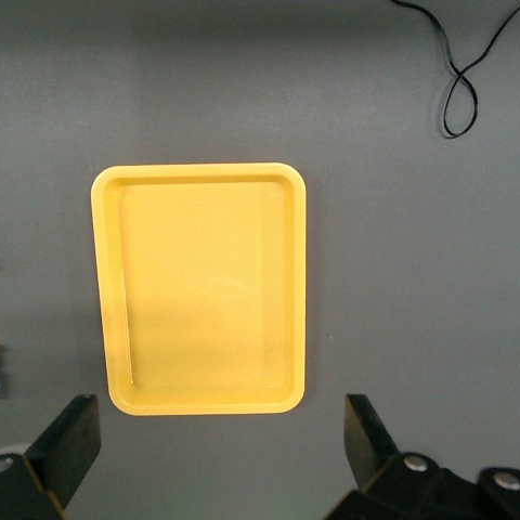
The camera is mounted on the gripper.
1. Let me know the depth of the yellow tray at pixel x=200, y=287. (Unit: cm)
56.8 cm
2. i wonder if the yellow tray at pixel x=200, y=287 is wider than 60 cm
no
